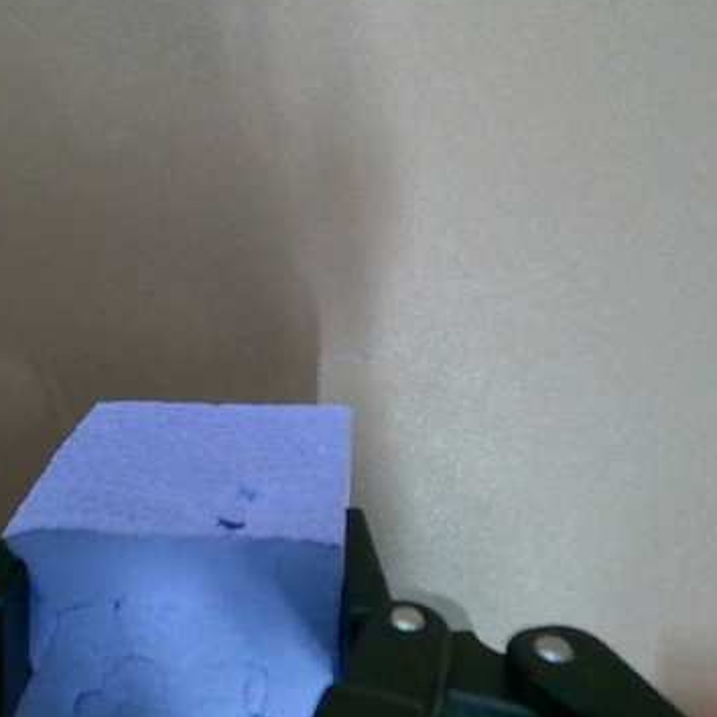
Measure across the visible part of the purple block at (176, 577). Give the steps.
Real size ≈ 5.1 cm
Endpoints: (31, 577), (342, 577)
Apparent size = 342 - 31 = 311 px
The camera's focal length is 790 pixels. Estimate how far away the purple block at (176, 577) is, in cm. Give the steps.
Distance = focal length · real size / apparent size = 790 · 5.1 / 311 = 13.0 cm
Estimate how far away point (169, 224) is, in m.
0.20
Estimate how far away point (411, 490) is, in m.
0.21
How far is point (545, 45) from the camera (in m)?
0.18
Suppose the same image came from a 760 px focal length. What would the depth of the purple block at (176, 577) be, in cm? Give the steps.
Distance = focal length · real size / apparent size = 760 · 5.1 / 311 = 12.5 cm
